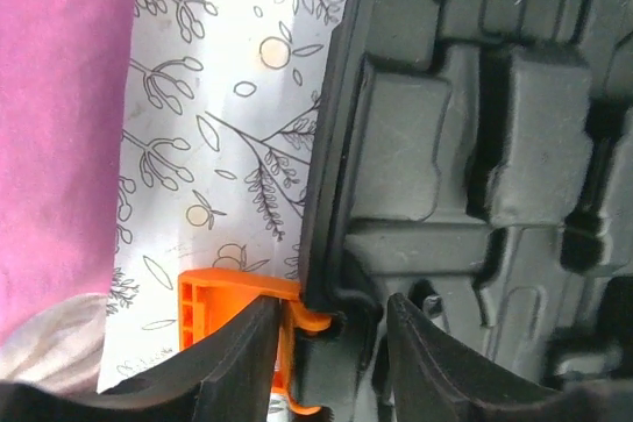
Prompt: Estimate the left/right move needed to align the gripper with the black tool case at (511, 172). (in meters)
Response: Right by 0.054 m

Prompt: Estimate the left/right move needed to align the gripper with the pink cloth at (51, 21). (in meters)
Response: Left by 0.053 m

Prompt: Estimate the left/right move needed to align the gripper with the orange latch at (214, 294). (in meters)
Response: Left by 0.035 m

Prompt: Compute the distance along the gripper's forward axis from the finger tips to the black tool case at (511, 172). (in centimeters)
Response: 2.1 cm

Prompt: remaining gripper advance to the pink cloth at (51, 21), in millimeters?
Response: 9 mm

